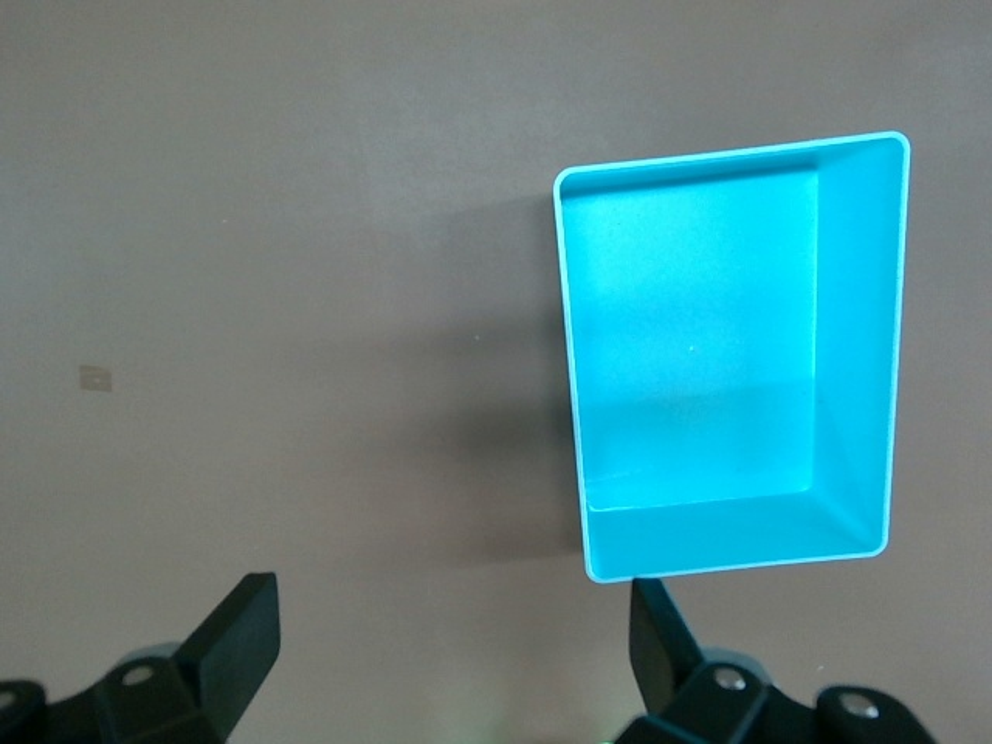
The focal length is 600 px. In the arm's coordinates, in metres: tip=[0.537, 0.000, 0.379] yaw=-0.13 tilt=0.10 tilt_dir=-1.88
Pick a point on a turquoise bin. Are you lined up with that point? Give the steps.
Turquoise bin: at (732, 279)
Going straight down, the gripper lands at: (491, 350)
Error right in the picture: about 0.210 m
Error up in the picture: about 0.061 m
Picture right, in the arm's axes = (cos(yaw), sin(yaw)) = (cos(-0.13), sin(-0.13)) = (0.992, -0.130)
Picture up, in the arm's axes = (-sin(yaw), cos(yaw)) = (0.130, 0.992)
Move = error right * picture right + error up * picture up = 0.210 * (0.992, -0.130) + 0.061 * (0.130, 0.992) = (0.216, 0.033) m
Target = tip + move = (0.537, 0.000) + (0.216, 0.033) = (0.753, 0.033) m
Distance to move = sqrt(0.216^2 + 0.033^2) = 0.219 m
Lined up (within 0.02 m)? 0.219 >= 0.02, so no
